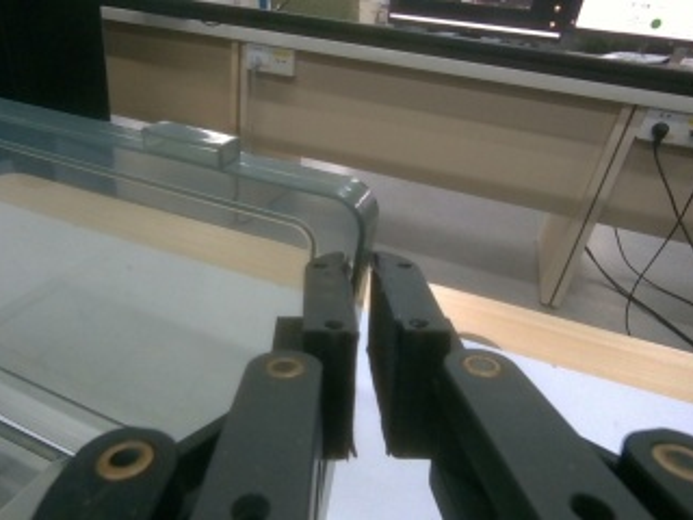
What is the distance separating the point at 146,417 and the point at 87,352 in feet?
0.12

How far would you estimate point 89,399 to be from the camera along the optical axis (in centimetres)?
20.8

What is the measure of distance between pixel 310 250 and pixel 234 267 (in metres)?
0.03

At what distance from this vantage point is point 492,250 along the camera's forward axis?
203.0 centimetres

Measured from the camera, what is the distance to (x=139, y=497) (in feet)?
0.16

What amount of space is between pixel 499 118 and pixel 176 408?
1.45m

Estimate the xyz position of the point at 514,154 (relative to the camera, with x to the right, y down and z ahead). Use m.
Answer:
(0.518, -0.327, 1.499)

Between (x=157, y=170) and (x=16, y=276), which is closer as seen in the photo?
(x=157, y=170)

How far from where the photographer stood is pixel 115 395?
0.20m

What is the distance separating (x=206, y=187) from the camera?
0.385 ft

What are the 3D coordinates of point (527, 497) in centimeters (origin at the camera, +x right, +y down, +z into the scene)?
(1.8, 2.4, 4.8)

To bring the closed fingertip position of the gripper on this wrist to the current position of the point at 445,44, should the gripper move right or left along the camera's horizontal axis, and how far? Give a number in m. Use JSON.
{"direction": "right", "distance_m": 0.256}

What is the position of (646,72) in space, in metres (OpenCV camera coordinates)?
(0.748, -0.469, 1.223)

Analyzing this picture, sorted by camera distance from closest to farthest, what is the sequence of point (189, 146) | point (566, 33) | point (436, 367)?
point (436, 367)
point (189, 146)
point (566, 33)

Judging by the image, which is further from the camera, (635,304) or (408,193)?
(408,193)

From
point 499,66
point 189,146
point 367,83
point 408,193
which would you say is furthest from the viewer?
point 408,193

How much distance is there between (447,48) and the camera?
1.26 metres

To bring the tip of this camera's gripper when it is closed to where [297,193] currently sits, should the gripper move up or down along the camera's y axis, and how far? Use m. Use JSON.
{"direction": "up", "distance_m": 0.022}

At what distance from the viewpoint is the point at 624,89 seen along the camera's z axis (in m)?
1.28

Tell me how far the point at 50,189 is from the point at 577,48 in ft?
6.28

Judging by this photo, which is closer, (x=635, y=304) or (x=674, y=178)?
(x=674, y=178)

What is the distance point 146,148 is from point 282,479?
0.10 meters

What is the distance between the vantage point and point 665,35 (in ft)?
5.32

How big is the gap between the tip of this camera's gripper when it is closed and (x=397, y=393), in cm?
3.7

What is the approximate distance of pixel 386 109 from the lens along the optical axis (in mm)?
1536

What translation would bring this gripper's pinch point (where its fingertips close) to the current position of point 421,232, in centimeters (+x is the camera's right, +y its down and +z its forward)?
(32.1, -12.5, 197.7)

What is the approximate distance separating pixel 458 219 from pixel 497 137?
788 millimetres
